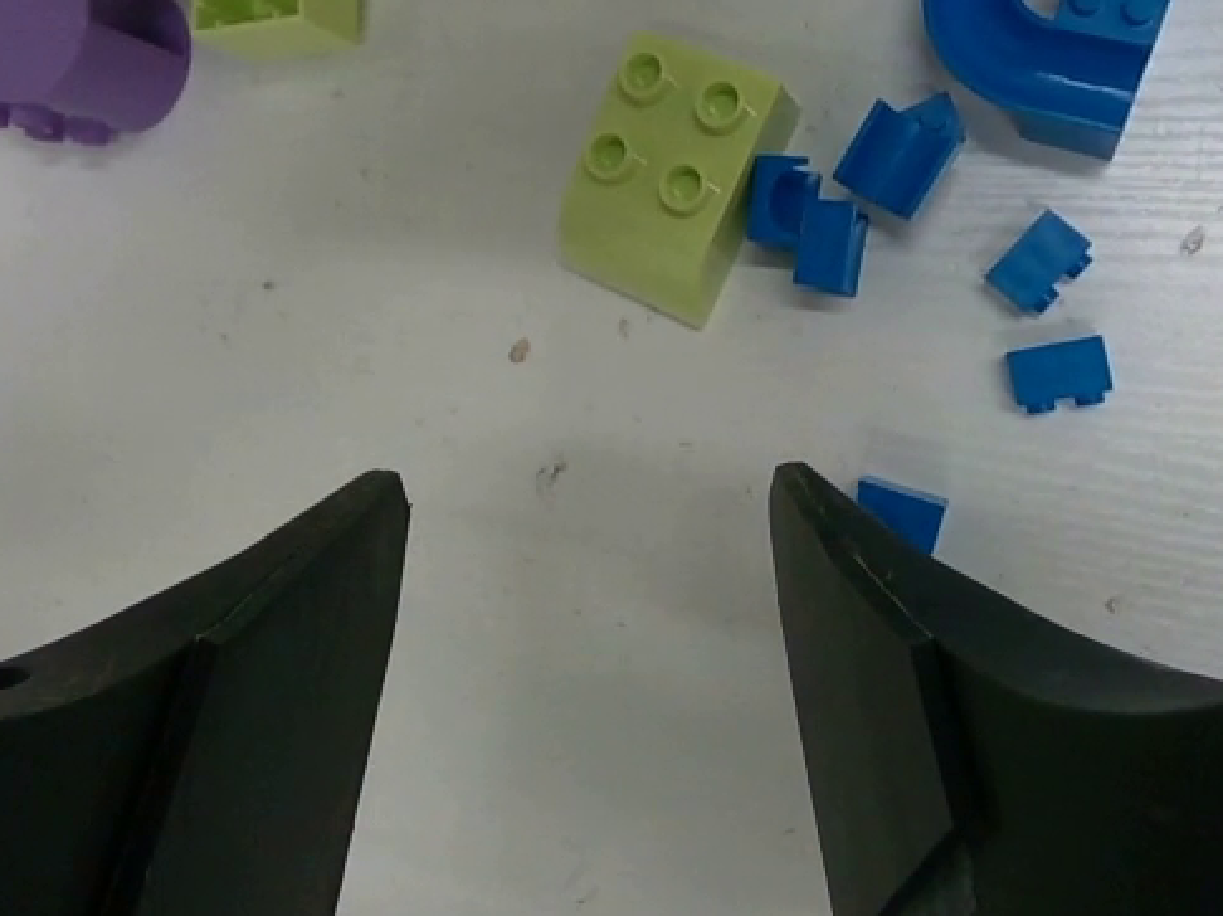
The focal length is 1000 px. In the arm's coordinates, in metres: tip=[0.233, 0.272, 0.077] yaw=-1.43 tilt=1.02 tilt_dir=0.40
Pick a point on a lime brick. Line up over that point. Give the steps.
Lime brick: at (653, 212)
Where the gripper would land: (701, 478)
Gap right in the image ≈ -0.001 m
Gap up in the image ≈ 0.050 m
Image right, in the arm's axes = (cos(yaw), sin(yaw)) = (cos(-1.43), sin(-1.43)) = (0.140, -0.990)
Image up, in the arm's axes = (-sin(yaw), cos(yaw)) = (0.990, 0.140)
Move = gap right × image right + gap up × image up = -0.001 × (0.140, -0.990) + 0.050 × (0.990, 0.140) = (0.049, 0.008) m
New position = tip + move = (0.233, 0.272) + (0.049, 0.008) = (0.282, 0.280) m
Distance to move = √(0.049² + 0.008²) = 0.050 m
Lined up to begin with (within 0.02 m)? 0.050 ≥ 0.02, so no
